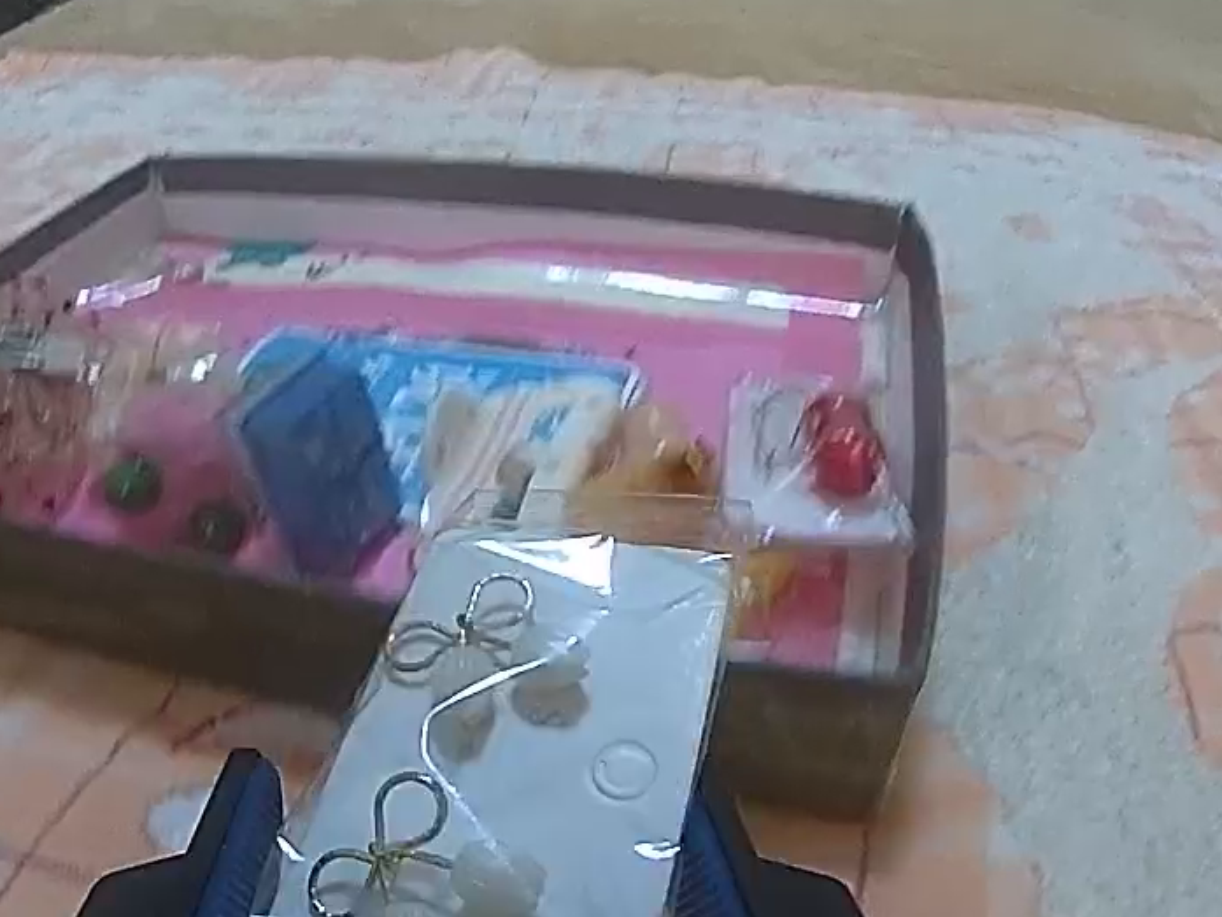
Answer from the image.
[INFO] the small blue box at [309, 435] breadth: 3.1 centimetres.
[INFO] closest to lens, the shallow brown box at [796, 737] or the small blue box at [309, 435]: The shallow brown box.
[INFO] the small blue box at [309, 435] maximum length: 4.7 centimetres.
